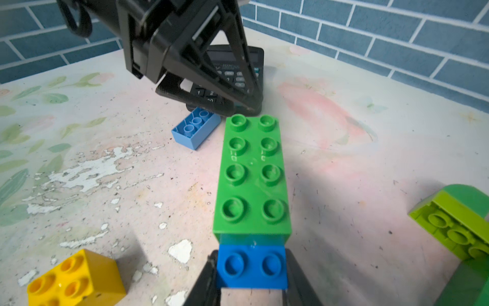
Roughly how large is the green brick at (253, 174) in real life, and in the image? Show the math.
True size ≈ 6.3 cm
Edges: (252, 244), (254, 117)
Apparent size = √((254 - 252)² + (244 - 117)²) = 127 px
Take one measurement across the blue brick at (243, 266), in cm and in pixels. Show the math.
True size ≈ 3.1 cm
Edges: (217, 266), (286, 267)
Apparent size = √((286 - 217)² + (267 - 266)²) = 69 px
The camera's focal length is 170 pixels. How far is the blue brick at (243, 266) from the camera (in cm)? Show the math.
Distance from the camera = focal length × true size / apparent size = 170 × 3.1 / 69 = 7.6 cm
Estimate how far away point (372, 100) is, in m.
0.310
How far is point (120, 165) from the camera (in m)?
0.218
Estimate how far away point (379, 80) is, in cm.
34.9
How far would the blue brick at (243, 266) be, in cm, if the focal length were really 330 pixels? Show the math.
Distance from the camera = focal length × true size / apparent size = 330 × 3.1 / 69 = 14.8 cm
